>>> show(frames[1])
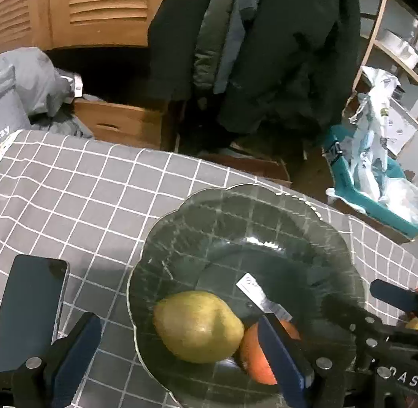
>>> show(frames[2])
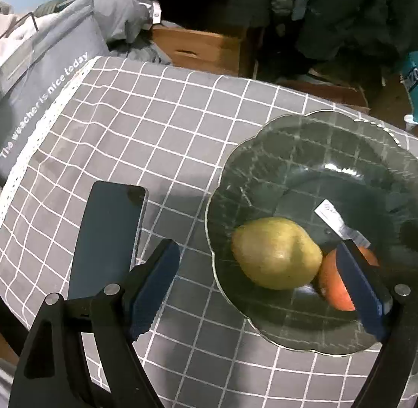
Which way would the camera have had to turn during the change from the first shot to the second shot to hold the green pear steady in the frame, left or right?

Right

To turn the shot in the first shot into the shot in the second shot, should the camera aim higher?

No

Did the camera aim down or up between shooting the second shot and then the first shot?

Up

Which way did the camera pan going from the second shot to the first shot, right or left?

Right

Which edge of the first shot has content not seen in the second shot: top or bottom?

Top

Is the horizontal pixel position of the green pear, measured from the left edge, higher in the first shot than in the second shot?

No

